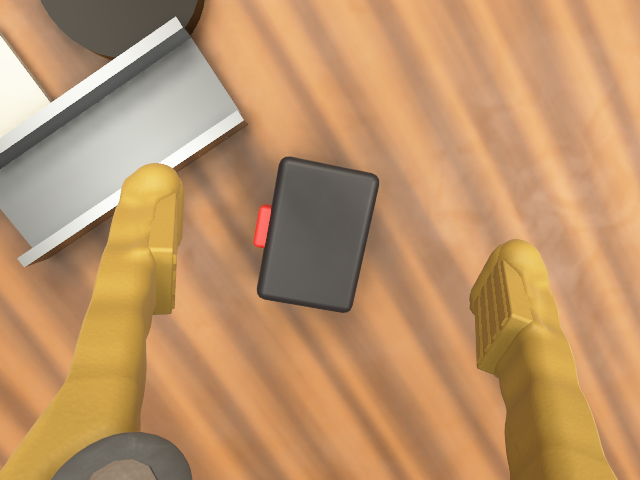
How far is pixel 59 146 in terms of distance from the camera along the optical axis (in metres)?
0.26

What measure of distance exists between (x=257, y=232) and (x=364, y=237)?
2.56 inches

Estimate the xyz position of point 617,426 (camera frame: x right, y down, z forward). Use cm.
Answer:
(24.8, 15.6, 33.4)

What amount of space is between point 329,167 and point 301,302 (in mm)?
84

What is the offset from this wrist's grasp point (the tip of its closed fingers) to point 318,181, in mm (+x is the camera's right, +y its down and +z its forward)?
(-7, -34, 99)

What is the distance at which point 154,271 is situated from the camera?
0.09m

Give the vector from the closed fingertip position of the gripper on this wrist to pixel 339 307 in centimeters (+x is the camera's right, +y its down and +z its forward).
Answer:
(0.6, 4.3, 11.4)

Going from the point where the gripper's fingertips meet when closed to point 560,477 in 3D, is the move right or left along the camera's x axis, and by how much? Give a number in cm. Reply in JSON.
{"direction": "right", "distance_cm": 3.6}

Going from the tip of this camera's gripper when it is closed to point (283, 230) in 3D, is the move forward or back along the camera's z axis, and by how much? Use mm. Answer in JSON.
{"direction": "forward", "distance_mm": 103}

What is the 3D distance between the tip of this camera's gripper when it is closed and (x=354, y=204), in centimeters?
10.6

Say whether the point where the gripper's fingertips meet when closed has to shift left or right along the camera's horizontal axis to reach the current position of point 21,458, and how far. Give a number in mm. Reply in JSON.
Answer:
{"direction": "left", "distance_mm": 45}

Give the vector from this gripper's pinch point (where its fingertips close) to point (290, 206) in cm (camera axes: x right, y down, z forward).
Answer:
(-2.3, -1.9, 10.1)

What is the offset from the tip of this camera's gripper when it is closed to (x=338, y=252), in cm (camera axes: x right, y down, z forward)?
(0.5, 0.8, 10.7)

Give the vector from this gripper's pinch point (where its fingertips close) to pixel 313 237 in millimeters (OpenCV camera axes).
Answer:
(-10, -1, 105)

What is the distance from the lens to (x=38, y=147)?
0.26 metres

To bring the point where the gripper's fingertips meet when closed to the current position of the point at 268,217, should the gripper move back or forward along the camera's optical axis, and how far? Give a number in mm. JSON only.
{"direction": "forward", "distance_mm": 105}

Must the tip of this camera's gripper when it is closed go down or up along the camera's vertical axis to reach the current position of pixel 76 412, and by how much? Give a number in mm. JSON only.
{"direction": "down", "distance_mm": 26}

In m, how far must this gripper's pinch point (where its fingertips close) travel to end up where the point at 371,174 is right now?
0.11

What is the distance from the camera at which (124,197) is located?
0.356 feet

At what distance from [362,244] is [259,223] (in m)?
0.06
